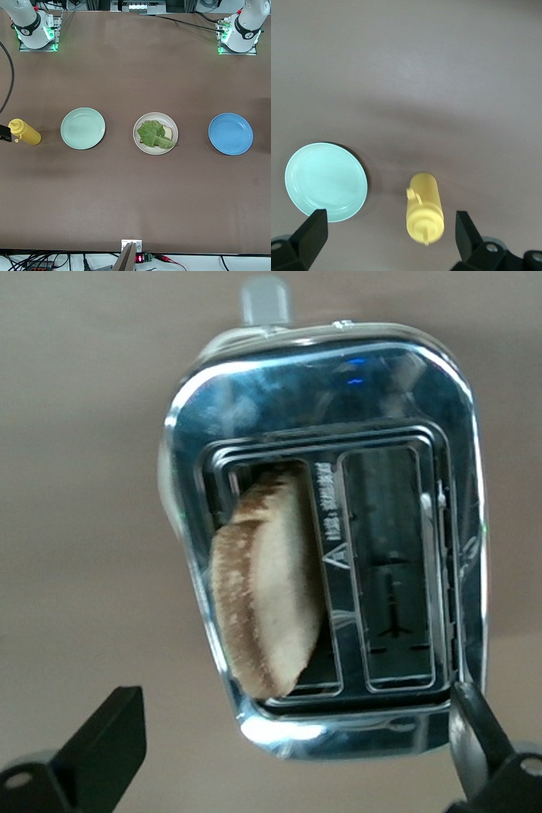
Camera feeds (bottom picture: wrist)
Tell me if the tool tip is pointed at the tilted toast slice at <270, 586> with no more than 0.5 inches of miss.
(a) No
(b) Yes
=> a
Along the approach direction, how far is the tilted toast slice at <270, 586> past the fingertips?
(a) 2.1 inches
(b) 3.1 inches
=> b
